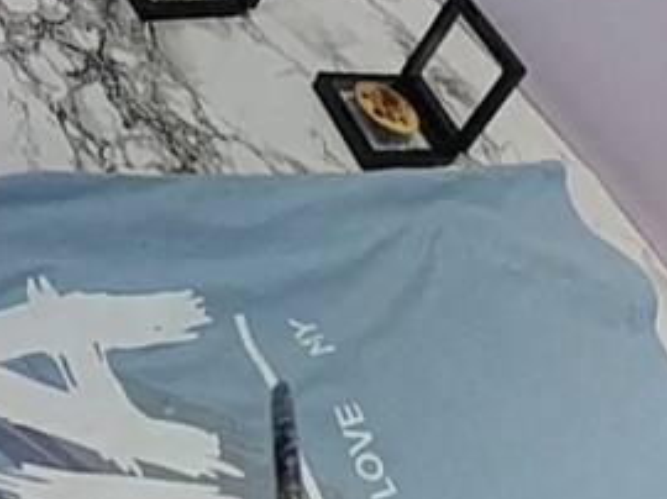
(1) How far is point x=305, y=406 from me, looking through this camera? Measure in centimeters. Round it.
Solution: Its depth is about 35 cm.
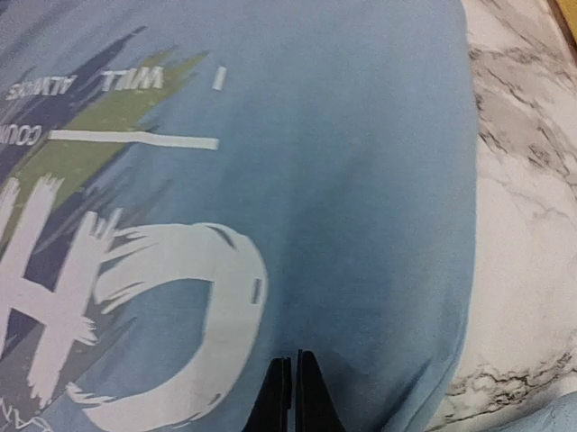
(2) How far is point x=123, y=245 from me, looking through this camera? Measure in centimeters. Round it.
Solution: Its depth is about 11 cm.
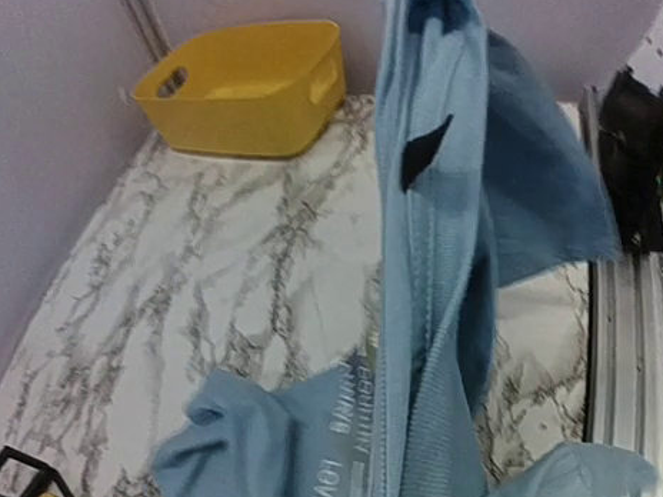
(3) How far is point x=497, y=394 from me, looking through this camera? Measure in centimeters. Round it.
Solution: Its depth is about 39 cm.
